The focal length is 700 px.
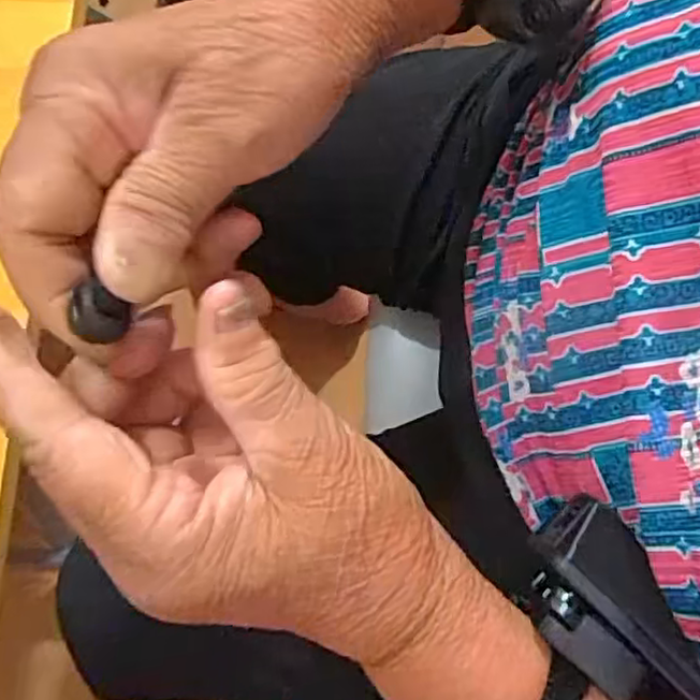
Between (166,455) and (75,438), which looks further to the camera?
(166,455)

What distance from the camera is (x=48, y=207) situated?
192 millimetres

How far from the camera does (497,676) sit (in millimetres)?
211

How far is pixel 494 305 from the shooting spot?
0.996ft

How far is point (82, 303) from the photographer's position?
0.201m

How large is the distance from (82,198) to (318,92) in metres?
0.072

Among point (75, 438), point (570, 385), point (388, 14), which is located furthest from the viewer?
point (570, 385)

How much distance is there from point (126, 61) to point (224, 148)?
0.032m

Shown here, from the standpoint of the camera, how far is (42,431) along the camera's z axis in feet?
0.616

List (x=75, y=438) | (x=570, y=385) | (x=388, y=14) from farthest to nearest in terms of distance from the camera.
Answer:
(x=570, y=385), (x=388, y=14), (x=75, y=438)

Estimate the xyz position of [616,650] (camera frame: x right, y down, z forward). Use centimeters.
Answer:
(8.2, 9.1, 20.9)

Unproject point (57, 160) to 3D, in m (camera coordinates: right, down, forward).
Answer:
(-0.073, -0.049, 0.188)

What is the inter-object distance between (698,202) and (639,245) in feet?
0.074

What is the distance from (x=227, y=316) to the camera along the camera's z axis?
200mm

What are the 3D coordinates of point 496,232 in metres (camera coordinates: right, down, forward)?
(0.069, -0.055, 0.313)

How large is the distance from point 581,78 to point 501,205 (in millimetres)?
89

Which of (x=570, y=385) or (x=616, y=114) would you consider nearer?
(x=616, y=114)

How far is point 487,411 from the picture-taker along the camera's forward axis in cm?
30.9

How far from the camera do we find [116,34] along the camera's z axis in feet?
0.614

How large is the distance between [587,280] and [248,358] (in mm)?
119

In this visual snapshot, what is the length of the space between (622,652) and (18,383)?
0.187 metres

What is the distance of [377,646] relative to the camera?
0.698 feet
